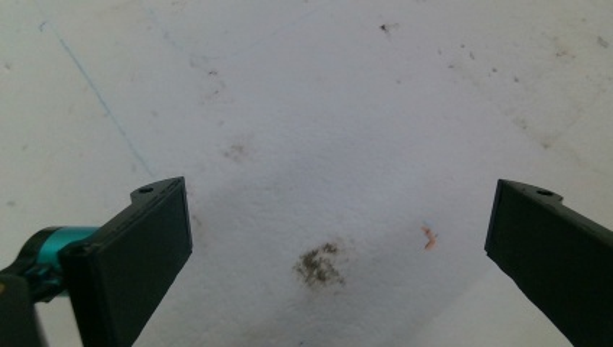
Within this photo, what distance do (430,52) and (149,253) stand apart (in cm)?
19.8

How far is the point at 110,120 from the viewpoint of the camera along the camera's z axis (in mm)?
173

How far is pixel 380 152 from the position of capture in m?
0.171

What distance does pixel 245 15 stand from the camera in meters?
0.209

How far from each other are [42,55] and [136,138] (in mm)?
90

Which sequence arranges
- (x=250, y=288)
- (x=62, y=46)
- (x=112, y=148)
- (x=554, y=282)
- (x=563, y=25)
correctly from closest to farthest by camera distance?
(x=554, y=282)
(x=250, y=288)
(x=112, y=148)
(x=62, y=46)
(x=563, y=25)

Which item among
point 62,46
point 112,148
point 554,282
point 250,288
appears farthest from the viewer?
point 62,46

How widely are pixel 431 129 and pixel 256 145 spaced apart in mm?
99

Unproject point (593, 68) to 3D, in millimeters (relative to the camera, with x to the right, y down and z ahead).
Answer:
(186, -67, 200)

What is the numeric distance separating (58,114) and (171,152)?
70 mm

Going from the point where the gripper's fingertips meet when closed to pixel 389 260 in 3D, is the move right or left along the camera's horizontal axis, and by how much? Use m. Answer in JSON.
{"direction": "right", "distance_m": 0.030}

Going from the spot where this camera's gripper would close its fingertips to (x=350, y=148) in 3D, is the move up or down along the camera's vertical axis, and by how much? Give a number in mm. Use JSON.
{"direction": "up", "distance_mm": 20}

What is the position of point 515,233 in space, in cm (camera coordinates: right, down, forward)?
(5.8, 1.7, 8.6)

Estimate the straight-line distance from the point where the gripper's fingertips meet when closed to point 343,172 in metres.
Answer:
0.055

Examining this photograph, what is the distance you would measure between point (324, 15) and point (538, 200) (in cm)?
18.1

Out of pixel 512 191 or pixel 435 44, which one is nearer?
pixel 512 191

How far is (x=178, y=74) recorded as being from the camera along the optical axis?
18.7cm

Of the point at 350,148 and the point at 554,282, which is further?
the point at 350,148

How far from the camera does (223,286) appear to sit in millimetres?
142

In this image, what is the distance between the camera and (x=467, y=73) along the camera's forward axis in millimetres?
196

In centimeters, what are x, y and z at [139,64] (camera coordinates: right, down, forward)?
(-10.1, -6.6, 18.9)

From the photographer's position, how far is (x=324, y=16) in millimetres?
211

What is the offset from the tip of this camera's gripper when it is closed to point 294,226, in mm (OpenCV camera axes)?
(-16, 20, 42)

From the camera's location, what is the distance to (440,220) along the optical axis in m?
0.158

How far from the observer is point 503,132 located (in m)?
0.179

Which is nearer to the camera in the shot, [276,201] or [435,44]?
[276,201]

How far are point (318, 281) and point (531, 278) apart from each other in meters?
0.086
